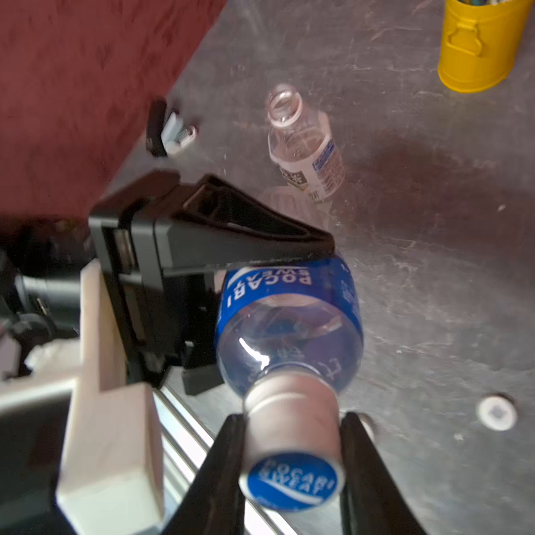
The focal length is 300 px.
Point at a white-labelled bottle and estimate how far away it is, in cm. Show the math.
Position in the image: (305, 148)
Opposite edges: (281, 83), (320, 202)
Span in pixels = √((320 − 281)² + (202 − 83)²) = 125 px
Physical span ≈ 11.6 cm
Depth = focal length × physical span ÷ span in pixels = 300 × 11.6 ÷ 125 = 27.8 cm
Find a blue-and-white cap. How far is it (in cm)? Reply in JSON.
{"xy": [291, 463], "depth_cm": 7.7}
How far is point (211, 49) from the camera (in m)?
0.64
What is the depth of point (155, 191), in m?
0.14
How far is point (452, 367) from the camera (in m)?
0.33
